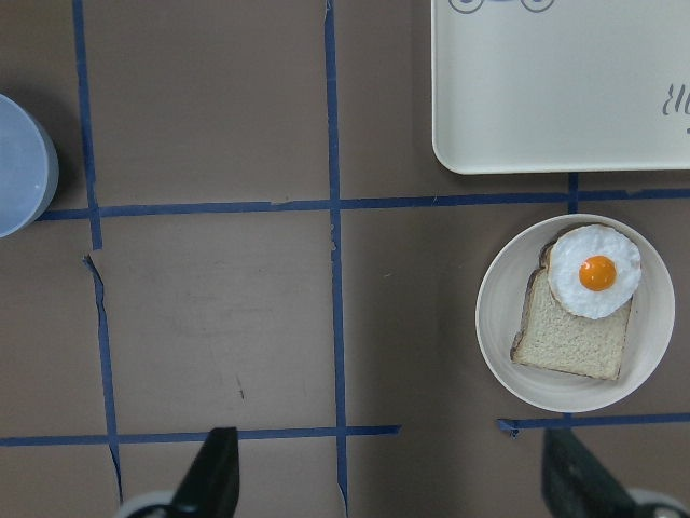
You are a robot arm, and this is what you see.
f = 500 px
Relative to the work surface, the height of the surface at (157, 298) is 0.0 inches.
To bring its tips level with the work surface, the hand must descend 14.0 inches.
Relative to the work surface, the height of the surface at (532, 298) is 0.7 inches.
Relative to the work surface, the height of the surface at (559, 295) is 0.9 inches.
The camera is 20.1 inches above the work surface.
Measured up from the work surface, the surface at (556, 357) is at 0.8 inches.
